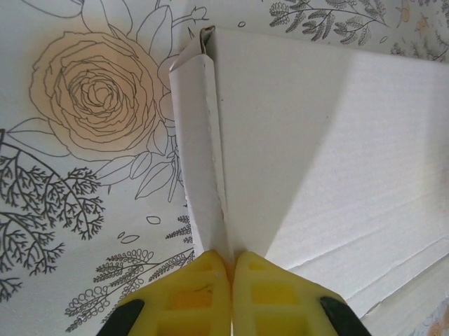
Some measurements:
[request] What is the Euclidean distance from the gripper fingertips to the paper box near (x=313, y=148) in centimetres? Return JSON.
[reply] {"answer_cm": 5.9}
